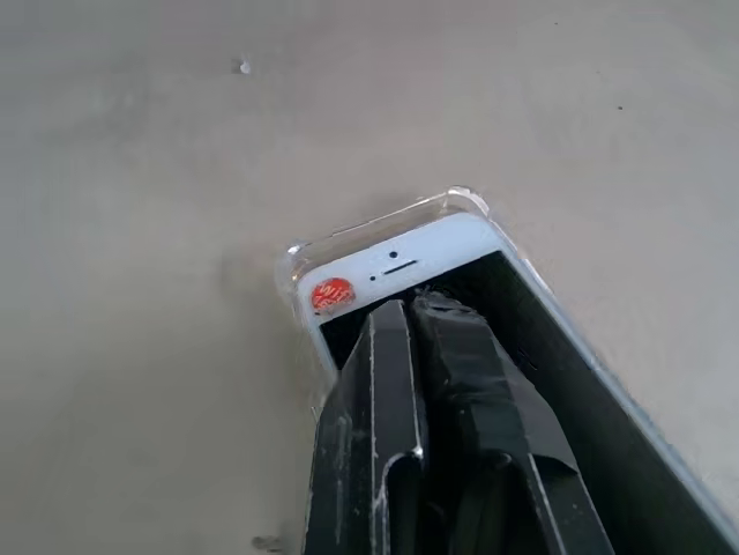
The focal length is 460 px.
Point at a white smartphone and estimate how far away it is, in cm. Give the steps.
Position in the image: (337, 294)
Edge pixels: (308, 333), (469, 213)
Span in the image = sqrt((469 - 308)^2 + (333 - 213)^2) = 201 px
Real span ≈ 5.0 cm
Distance = focal length * real span / span in the image = 460 * 5.0 / 201 = 11.4 cm
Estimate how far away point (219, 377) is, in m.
0.109
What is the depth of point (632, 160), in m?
0.131
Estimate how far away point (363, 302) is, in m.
0.109
